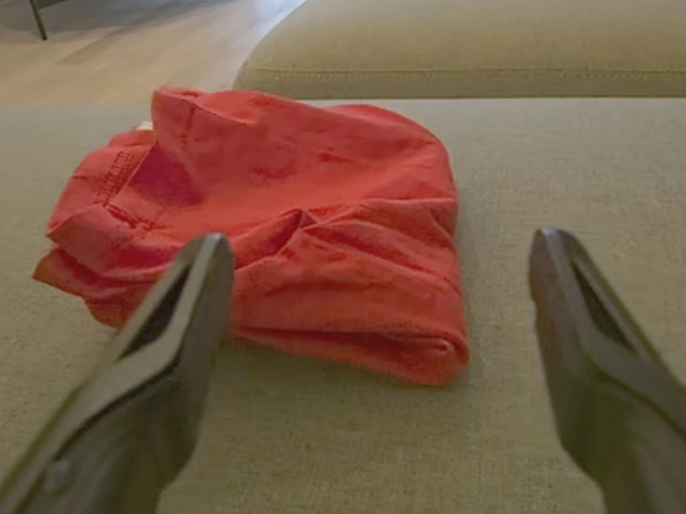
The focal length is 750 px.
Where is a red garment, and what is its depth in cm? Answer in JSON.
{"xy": [316, 180], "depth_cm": 33.3}
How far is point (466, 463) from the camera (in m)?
0.246
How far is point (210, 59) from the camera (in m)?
1.943
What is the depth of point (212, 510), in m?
0.245
